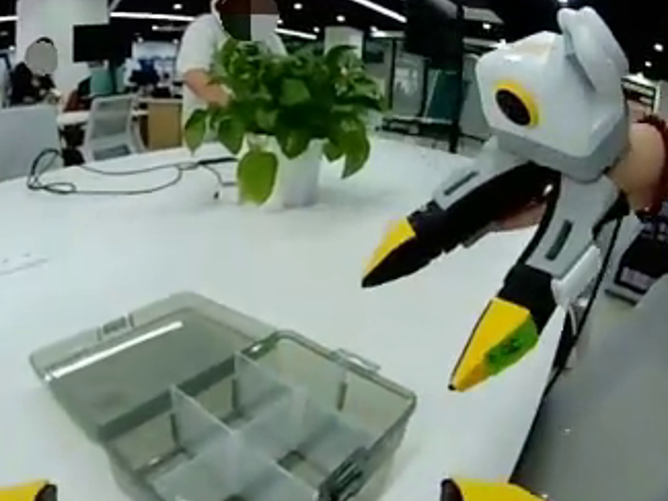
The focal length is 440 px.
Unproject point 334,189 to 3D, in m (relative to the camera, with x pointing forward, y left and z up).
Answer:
(0.932, -0.002, 0.131)

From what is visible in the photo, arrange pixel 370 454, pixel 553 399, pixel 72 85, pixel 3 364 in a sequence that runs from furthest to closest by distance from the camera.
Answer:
pixel 72 85
pixel 553 399
pixel 3 364
pixel 370 454

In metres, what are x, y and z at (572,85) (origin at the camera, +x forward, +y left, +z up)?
(0.176, -0.118, 0.081)

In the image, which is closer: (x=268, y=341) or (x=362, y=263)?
(x=268, y=341)

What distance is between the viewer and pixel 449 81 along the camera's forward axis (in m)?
2.04

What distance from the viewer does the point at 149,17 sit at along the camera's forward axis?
499.3cm

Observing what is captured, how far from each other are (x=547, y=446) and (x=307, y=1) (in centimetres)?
616.1

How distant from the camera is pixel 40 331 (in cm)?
33.3

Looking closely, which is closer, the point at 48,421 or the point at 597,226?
the point at 597,226

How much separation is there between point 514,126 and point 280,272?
0.36 metres

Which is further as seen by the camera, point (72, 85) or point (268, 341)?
point (72, 85)

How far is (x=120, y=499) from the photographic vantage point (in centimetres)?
19.7

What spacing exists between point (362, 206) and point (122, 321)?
1.893 feet

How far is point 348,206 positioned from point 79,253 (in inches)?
19.35

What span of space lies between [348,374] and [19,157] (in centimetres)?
114.5

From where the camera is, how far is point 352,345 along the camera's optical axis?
1.275 ft

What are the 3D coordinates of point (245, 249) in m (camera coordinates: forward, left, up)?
(0.570, 0.117, 0.002)

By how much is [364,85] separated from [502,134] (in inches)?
21.02

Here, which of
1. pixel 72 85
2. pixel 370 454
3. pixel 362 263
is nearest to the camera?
pixel 370 454

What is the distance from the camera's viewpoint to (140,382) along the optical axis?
257 millimetres

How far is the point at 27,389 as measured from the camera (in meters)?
0.26

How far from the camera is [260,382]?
10.35 inches

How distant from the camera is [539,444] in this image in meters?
0.29
